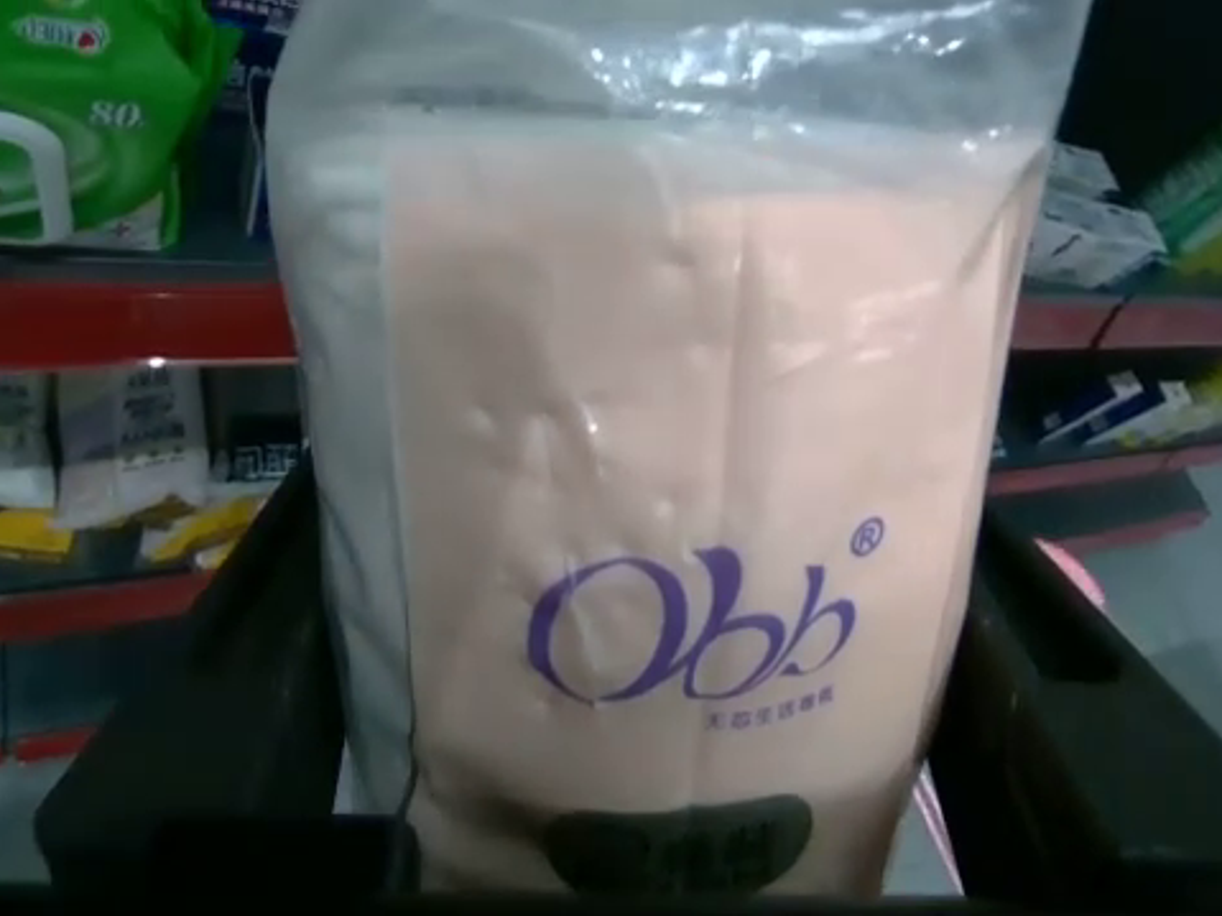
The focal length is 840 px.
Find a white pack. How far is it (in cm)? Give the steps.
Pixel: (131, 406)
Edge pixels: (62, 447), (205, 447)
Apparent span = 205 - 62 = 143 px
Real span: about 11.5 cm
Depth = focal length * real span / apparent span = 840 * 11.5 / 143 = 67.6 cm
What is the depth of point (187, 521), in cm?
67.2
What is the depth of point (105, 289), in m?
0.336
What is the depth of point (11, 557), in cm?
65.4
